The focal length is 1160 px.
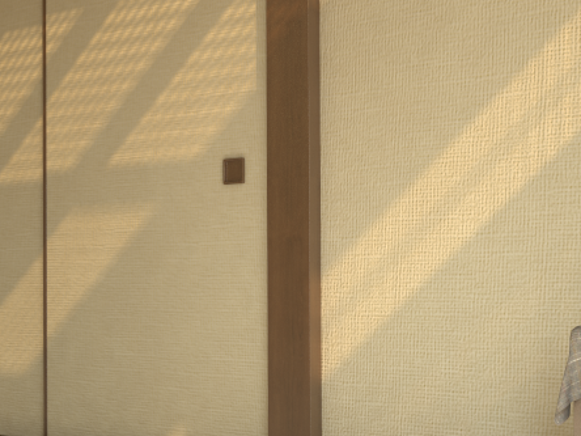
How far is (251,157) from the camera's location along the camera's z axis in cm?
451

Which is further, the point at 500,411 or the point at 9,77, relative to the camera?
the point at 9,77

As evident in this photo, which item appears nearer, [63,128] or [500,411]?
[500,411]

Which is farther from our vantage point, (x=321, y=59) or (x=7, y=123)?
(x=7, y=123)

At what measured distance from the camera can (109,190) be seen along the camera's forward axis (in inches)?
194

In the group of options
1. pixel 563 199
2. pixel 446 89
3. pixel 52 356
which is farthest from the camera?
pixel 52 356

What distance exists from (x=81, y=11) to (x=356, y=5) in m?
1.41

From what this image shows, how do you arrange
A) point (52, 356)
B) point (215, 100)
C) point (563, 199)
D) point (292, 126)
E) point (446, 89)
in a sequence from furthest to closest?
point (52, 356) > point (215, 100) > point (292, 126) > point (446, 89) > point (563, 199)

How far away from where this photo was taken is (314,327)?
168 inches

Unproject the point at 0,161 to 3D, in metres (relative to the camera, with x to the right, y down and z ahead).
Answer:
(-1.36, -0.27, 5.37)

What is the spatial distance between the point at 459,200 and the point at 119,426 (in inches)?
71.1

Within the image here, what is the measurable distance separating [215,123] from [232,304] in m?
0.72

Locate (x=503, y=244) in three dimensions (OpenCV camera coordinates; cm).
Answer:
(70, 9, 392)

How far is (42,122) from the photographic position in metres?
5.22

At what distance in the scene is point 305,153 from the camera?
428 cm

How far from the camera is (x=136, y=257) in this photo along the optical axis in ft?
15.9

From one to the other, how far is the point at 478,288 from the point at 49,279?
207 cm

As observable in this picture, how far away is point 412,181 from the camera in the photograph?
13.5 ft

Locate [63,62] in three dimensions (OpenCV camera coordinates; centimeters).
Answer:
(-101, -69, 513)

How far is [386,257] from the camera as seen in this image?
4160mm

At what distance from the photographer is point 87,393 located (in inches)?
196

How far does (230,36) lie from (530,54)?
125cm

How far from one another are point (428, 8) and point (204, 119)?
1.03 m
